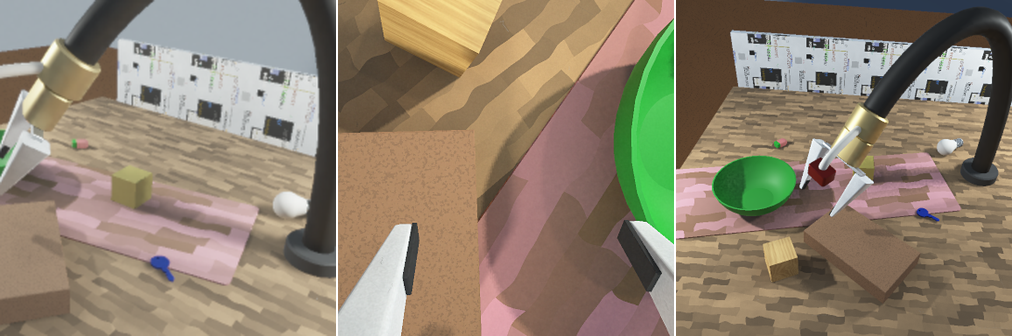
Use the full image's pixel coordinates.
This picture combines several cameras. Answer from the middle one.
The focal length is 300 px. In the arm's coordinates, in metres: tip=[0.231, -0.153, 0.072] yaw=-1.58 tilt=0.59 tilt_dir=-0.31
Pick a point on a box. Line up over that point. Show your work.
Box: at (340, 221)
Spot straight below the gripper: (470, 195)
Gap right in the image ≈ -0.073 m
Gap up in the image ≈ -0.004 m
Image right, in the arm's axes = (cos(yaw), sin(yaw)) = (cos(-1.58), sin(-1.58)) = (-0.009, -1.000)
Image up, in the arm's axes = (-sin(yaw), cos(yaw)) = (1.000, -0.009)
Move = gap right × image right + gap up × image up = -0.073 × (-0.009, -1.000) + (-0.004) × (1.000, -0.009) = (-0.003, 0.073) m
Goal = tip + move = (0.231, -0.153) + (-0.003, 0.073) = (0.228, -0.080) m
Length of the move = √((-0.003)² + 0.073²) = 0.073 m
Already lined up (within 0.02 m)? 0.073 ≥ 0.02, so no
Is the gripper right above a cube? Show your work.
Cube: at (440, 17)
Spot straight below the gripper: (470, 195)
Gap right in the image ≈ -0.025 m
Gap up in the image ≈ 0.091 m
Image right, in the arm's axes = (cos(yaw), sin(yaw)) = (cos(-1.58), sin(-1.58)) = (-0.009, -1.000)
Image up, in the arm's axes = (-sin(yaw), cos(yaw)) = (1.000, -0.009)
Move = gap right × image right + gap up × image up = -0.025 × (-0.009, -1.000) + 0.091 × (1.000, -0.009) = (0.091, 0.024) m
Goal = tip + move = (0.231, -0.153) + (0.091, 0.024) = (0.322, -0.129) m
Length of the move = √(0.091² + 0.024²) = 0.094 m
Lined up (within 0.02 m)? 0.094 ≥ 0.02, so no
